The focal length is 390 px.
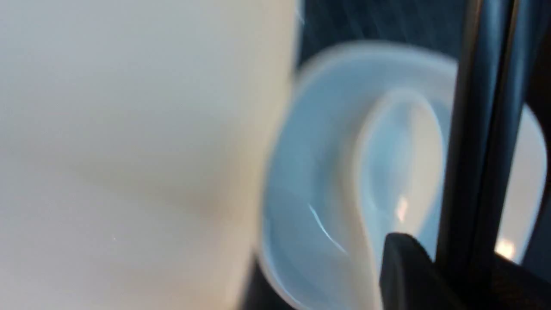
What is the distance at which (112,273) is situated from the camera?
0.680ft

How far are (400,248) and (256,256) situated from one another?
0.10 meters

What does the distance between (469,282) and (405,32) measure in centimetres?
12.7

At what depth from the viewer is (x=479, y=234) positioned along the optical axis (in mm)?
90

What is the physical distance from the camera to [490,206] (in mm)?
89

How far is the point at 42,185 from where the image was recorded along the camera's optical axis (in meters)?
0.20

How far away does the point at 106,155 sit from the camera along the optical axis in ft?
0.63

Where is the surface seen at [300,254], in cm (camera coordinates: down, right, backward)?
(4.5, 0.8, -19.1)

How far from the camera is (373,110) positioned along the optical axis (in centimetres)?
18.4

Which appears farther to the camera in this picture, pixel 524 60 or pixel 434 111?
pixel 434 111

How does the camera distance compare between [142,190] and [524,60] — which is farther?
[142,190]

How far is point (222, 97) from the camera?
0.18 meters

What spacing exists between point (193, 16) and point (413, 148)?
12.0 cm

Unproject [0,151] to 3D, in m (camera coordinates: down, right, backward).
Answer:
(-0.005, -0.139, -0.192)

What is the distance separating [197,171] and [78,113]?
0.06 m

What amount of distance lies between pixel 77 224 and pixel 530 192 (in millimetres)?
219

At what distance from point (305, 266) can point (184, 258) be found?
6.4 cm

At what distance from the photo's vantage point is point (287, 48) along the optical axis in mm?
173

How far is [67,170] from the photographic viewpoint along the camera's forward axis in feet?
0.64

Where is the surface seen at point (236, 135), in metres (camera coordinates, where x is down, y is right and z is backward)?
(-0.012, -0.022, -0.184)

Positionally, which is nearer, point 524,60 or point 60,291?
point 524,60
